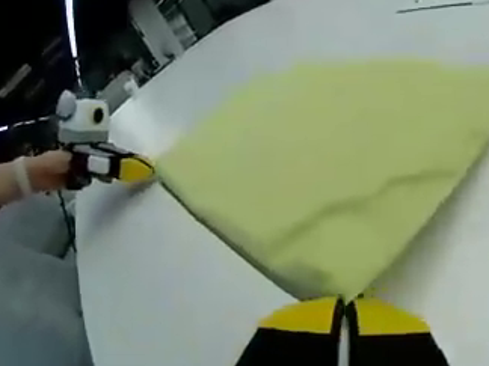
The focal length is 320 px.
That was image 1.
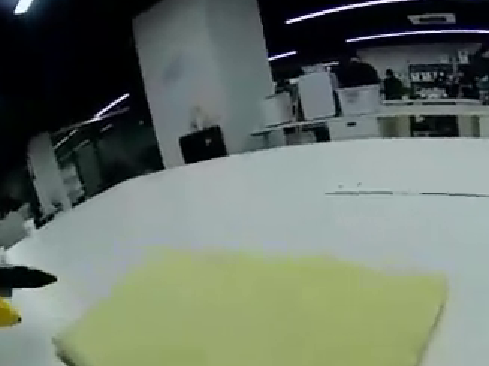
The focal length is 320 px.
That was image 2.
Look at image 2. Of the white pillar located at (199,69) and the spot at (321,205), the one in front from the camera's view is the spot at (321,205).
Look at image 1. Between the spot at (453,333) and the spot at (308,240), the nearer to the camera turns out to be the spot at (453,333).
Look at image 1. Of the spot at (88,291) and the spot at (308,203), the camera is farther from the spot at (88,291).
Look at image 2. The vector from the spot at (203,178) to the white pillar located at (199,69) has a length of 2.321 m.
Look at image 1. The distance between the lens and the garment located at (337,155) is 0.194 m.
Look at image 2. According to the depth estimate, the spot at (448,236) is 0.290 m from the camera.
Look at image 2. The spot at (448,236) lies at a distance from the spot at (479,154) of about 0.479 m.
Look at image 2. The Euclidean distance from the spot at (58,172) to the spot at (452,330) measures 6.500 m.
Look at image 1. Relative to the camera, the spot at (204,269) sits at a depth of 0.222 m.
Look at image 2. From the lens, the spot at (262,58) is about 3.548 m away.
